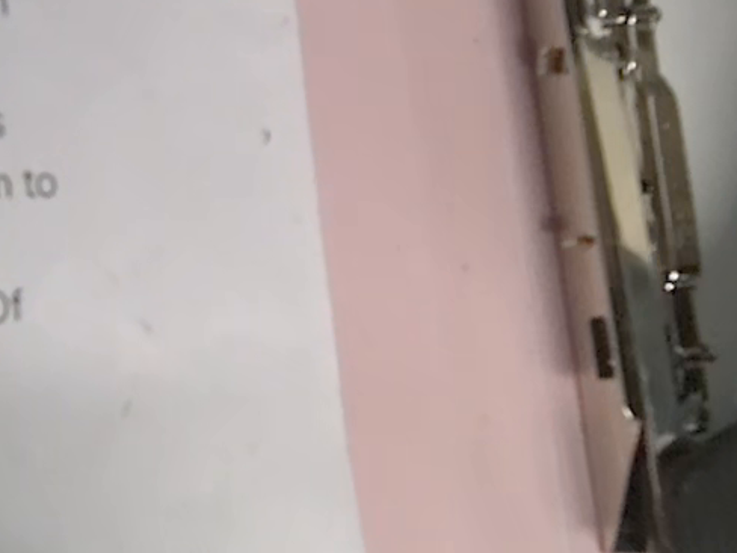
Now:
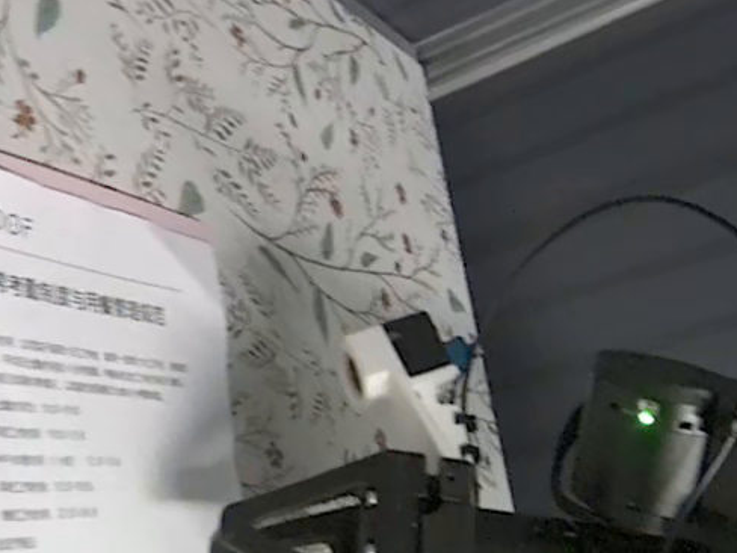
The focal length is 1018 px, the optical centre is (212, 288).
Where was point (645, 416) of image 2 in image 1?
moved
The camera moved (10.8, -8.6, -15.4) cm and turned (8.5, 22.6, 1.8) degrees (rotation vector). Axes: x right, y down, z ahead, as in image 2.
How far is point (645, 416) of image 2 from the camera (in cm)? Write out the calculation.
Match in image 1: it moved, so can't triangulate
Estimated depth ≈ 40.1 cm
